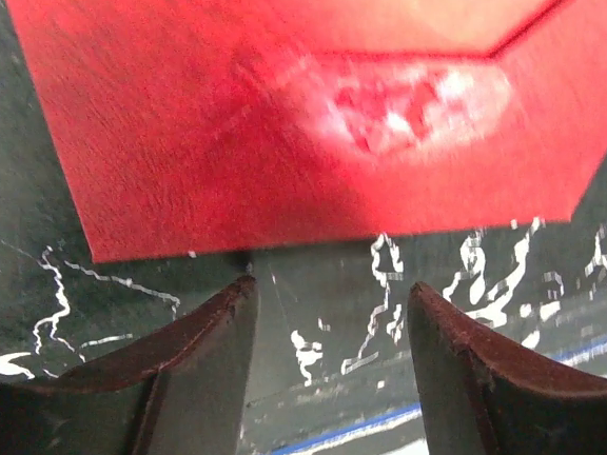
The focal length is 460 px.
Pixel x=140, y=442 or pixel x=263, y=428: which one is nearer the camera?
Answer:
pixel x=140, y=442
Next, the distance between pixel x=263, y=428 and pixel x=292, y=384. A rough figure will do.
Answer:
4 centimetres
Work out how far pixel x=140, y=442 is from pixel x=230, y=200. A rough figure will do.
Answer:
8 centimetres
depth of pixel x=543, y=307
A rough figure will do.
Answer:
22 centimetres
